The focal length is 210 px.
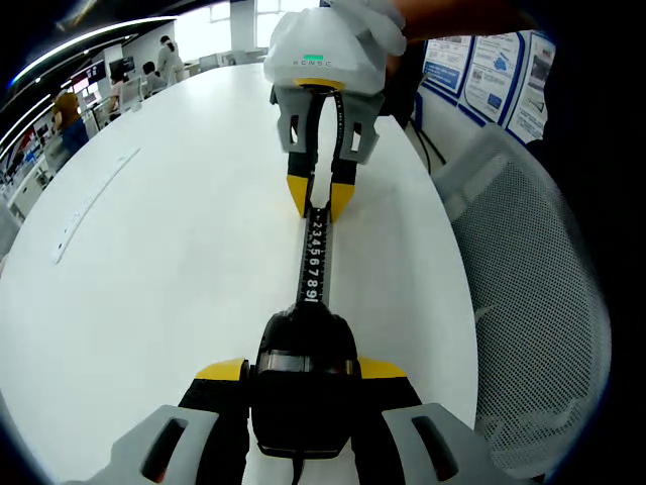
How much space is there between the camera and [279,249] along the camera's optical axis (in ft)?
0.676

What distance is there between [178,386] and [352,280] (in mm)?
184

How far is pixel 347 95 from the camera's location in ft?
0.421

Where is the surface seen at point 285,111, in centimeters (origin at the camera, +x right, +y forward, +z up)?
(-2.2, 15.2, 12.4)

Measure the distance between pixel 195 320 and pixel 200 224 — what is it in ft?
0.361

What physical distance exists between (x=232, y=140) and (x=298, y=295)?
1.003ft

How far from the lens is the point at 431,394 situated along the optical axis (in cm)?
13.6

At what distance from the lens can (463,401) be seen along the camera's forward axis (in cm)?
12.8

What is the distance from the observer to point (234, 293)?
0.586 feet

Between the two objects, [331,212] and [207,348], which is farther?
[331,212]

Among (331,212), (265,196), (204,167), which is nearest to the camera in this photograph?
(331,212)

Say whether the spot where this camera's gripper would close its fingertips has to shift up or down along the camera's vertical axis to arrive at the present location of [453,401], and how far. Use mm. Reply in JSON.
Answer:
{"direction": "down", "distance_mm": 75}

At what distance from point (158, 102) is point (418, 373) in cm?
120.3

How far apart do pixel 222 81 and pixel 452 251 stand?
1.111m

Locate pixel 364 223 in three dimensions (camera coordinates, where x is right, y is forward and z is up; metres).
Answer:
(0.059, 0.230, 0.036)

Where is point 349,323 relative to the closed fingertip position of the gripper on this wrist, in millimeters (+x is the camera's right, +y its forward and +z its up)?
(29, 55, 2)

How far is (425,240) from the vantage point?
0.736 feet

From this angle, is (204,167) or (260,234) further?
(204,167)

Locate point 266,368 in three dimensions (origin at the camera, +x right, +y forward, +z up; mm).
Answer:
(-18, 79, -46)

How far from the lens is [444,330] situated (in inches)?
6.62

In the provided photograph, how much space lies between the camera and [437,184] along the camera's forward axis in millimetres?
296

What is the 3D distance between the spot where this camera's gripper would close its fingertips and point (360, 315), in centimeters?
7.1

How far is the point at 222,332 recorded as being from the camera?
159 millimetres

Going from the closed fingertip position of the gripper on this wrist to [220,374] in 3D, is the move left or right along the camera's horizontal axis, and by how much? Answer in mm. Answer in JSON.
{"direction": "left", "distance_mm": 45}

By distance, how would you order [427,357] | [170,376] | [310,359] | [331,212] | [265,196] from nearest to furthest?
1. [310,359]
2. [170,376]
3. [427,357]
4. [331,212]
5. [265,196]

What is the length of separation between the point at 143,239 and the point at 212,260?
0.359 feet

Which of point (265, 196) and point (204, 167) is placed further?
point (204, 167)
